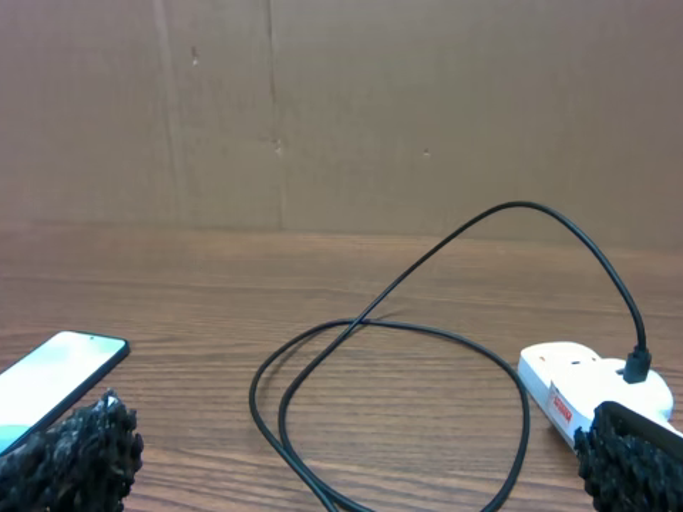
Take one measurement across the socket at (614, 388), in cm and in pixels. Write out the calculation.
Physical size ≈ 8.9 cm
Endpoints: (533, 398), (666, 382)
Size in the image = sqrt((666 - 533)^2 + (398 - 382)^2) = 134 px
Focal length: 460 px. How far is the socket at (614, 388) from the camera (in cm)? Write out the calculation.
Depth = focal length * physical size / size in the image = 460 * 8.9 / 134 = 30.6 cm
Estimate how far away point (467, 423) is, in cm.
33.5
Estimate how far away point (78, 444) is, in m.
0.075
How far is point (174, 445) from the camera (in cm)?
31.6
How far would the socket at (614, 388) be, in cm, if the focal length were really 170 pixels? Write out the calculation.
Depth = focal length * physical size / size in the image = 170 * 8.9 / 134 = 11.3 cm
